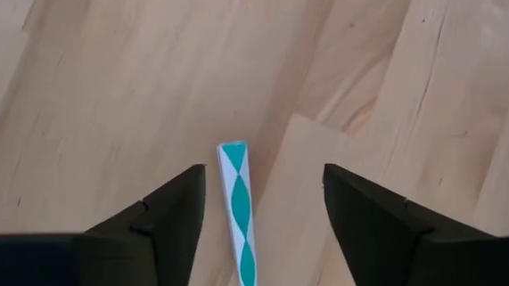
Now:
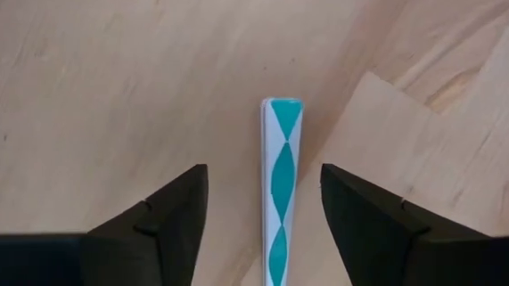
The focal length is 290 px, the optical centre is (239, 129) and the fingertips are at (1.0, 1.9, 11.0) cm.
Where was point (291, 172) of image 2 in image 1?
[246, 197]
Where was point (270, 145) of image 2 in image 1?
[226, 178]
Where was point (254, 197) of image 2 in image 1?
[221, 221]
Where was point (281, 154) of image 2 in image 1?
[235, 184]
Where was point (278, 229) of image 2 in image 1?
[243, 243]
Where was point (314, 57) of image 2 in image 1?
[251, 108]
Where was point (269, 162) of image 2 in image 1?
[228, 191]
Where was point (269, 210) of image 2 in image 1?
[234, 230]
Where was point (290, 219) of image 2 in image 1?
[252, 235]
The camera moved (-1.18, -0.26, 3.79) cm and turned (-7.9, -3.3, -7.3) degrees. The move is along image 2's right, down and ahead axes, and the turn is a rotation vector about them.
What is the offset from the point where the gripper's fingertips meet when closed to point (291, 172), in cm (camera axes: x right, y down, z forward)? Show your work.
In image 1: (246, 197)
Lens distortion: small
Without the rotation = (246, 197) rotated by (7.9, 3.3, 7.3) degrees = (256, 157)
Shift in x = 256 - 291 = -35 px
Pixels from centre = 256 - 239 = 17 px
Depth = (focal length · move right - pixels from centre · move ahead) / shift = (290 · (-1.18) - 17 · 3.79) / (-35) = (-342.2 - 64.43) / (-35) = -406.63 / (-35) = 11.6 cm
Right of the camera = (x - centre x) · depth / focal length = (291 - 239) · 11.6 / 290 = 2.1 cm
Down from the camera = (y - centre y) · depth / focal length = (172 - 129) · 11.6 / 290 = 1.7 cm
From the fingertips = (right, down, depth) - fingertips = (2.1, 1.7, 11.6) - (1.0, 1.9, 11.0) = (1.1, -0.2, 0.6) cm
Between the fingers? maybe
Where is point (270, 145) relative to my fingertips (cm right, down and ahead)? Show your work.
In image 1: (226, 178)
Lens distortion: small
Without the rotation = (226, 178) rotated by (7.9, 3.3, 7.3) degrees = (239, 137)
Shift in x = 239 - 270 = -31 px
Pixels from centre = 239 - 239 = 0 px
Depth = (focal length · move right - pixels from centre · move ahead) / shift = (290 · (-1.18) - 0 · 3.79) / (-31) = (-342.2 - 0) / (-31) = -342.2 / (-31) = 11.0 cm
Right of the camera = (x - centre x) · depth / focal length = (270 - 239) · 11.0 / 290 = 1.2 cm
Down from the camera = (y - centre y) · depth / focal length = (145 - 129) · 11.0 / 290 = 0.6 cm
From the fingertips = (right, down, depth) - fingertips = (1.2, 0.6, 11.0) - (1.0, 1.9, 11.0) = (0.2, -1.3, 0.0) cm
Between the fingers? maybe
